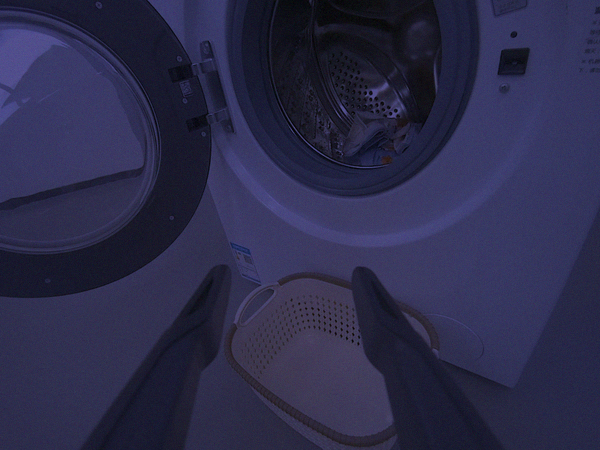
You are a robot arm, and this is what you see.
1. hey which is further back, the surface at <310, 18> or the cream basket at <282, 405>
surface at <310, 18>
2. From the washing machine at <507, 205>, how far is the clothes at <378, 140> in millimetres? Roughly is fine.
259
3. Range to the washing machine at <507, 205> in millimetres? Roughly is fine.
316
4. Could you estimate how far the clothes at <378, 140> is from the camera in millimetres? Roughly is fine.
531
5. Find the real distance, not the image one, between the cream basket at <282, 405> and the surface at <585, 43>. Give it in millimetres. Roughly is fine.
434
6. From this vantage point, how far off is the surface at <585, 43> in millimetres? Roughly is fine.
223
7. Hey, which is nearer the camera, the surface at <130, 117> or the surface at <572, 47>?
surface at <572, 47>
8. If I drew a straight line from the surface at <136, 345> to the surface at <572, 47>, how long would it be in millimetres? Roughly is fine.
782
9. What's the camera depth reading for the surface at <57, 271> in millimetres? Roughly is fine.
413
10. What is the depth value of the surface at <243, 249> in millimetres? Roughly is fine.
664
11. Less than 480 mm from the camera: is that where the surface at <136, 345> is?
Nope.
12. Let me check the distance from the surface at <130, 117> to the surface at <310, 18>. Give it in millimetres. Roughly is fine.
417
